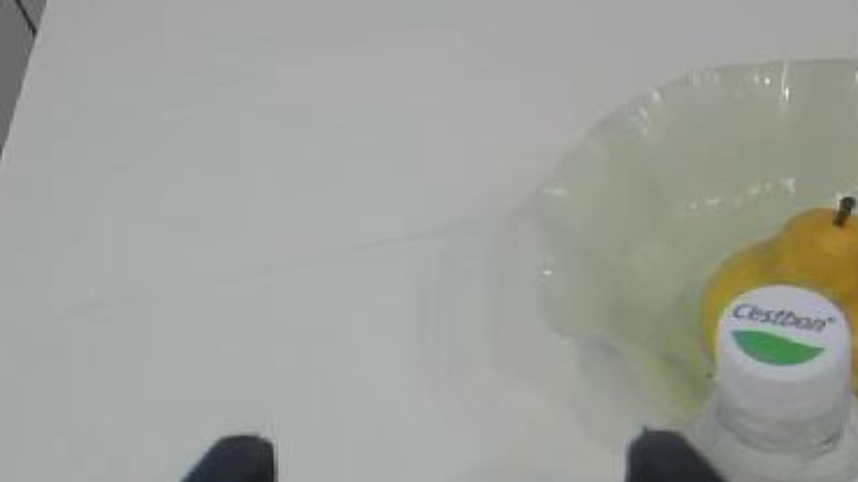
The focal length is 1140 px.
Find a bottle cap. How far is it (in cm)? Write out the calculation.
Position in the image: (782, 334)
Opposite edges: (783, 286), (783, 420)
Apparent span = 420 − 286 = 134 px
Real span ≈ 3.4 cm
Depth = focal length × real span / apparent span = 1140 × 3.4 / 134 = 28.9 cm
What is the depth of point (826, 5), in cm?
67.6
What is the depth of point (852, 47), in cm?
64.5
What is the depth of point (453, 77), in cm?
70.3
